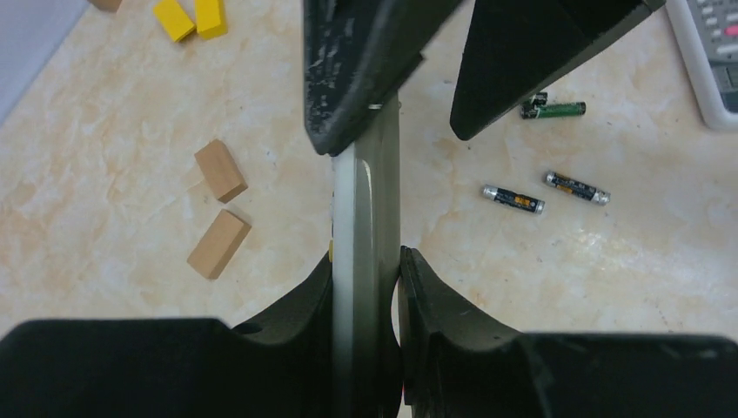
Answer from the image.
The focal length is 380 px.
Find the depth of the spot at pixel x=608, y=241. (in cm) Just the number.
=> 25.1
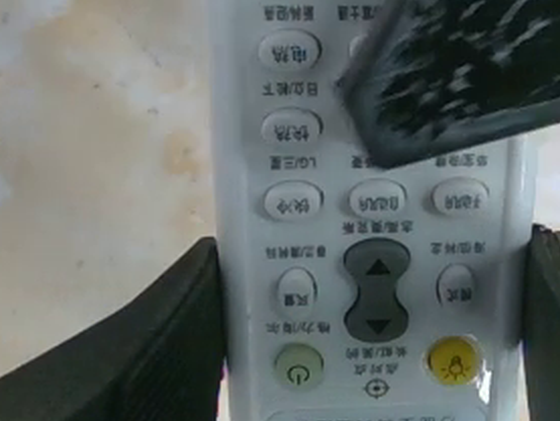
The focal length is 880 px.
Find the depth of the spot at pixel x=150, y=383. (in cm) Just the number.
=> 9.6
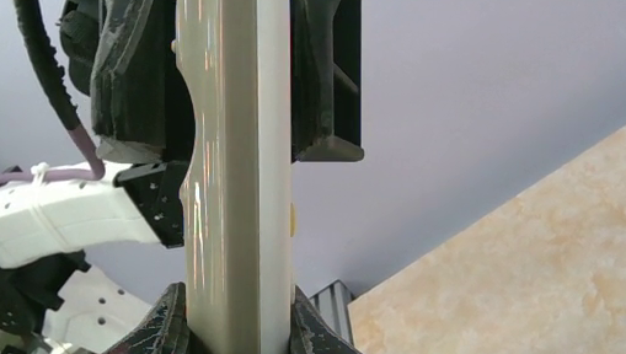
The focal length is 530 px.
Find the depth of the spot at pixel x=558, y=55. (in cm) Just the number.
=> 69.8
